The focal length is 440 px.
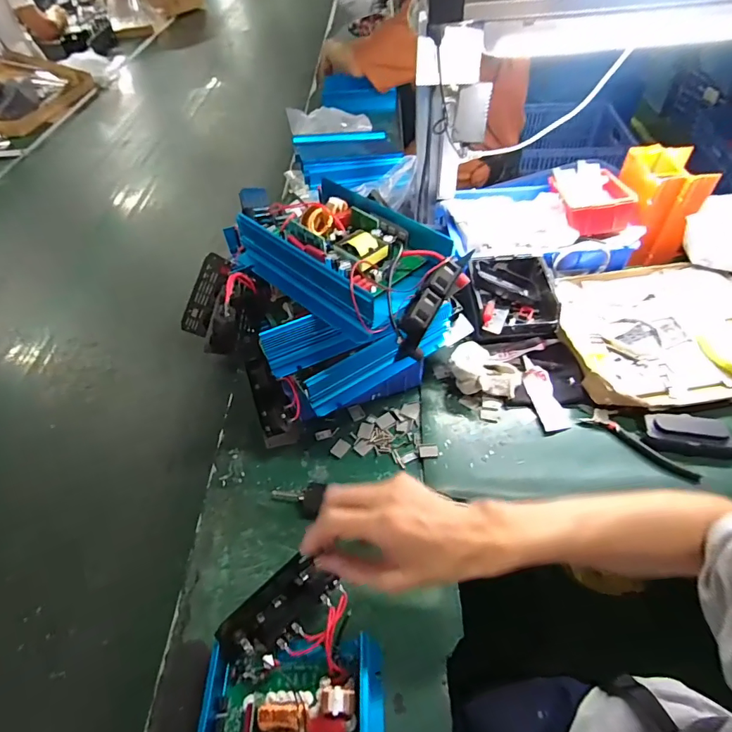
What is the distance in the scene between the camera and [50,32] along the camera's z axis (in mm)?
2006

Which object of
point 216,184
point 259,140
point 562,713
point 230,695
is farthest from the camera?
point 259,140

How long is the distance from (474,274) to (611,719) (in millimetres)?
553

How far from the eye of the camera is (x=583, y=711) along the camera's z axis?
0.473 metres

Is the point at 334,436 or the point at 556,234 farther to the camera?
the point at 556,234

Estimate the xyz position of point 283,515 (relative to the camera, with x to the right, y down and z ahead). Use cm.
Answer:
(-10.1, 18.2, 54.0)

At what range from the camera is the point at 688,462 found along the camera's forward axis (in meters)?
0.534

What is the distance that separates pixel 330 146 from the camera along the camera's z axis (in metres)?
0.967

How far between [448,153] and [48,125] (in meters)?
1.342

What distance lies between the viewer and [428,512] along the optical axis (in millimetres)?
340

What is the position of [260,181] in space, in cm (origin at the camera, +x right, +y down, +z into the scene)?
(-27.8, -48.7, 117.3)

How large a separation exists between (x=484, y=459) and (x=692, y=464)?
245 mm

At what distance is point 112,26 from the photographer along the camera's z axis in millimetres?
1942

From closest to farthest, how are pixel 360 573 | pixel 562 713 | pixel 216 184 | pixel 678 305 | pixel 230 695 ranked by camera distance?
pixel 360 573 → pixel 230 695 → pixel 562 713 → pixel 678 305 → pixel 216 184

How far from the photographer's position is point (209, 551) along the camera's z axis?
514 mm

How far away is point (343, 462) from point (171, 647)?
26.9 centimetres

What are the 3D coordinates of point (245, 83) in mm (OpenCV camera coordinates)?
(-422, -993, 1557)

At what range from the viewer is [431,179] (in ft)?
2.625

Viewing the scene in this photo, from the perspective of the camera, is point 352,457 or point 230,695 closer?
point 230,695

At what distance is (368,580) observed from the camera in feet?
1.130

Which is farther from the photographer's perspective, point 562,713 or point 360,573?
point 562,713

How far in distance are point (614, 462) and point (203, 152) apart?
125.7 centimetres

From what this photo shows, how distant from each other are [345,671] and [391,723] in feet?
0.189
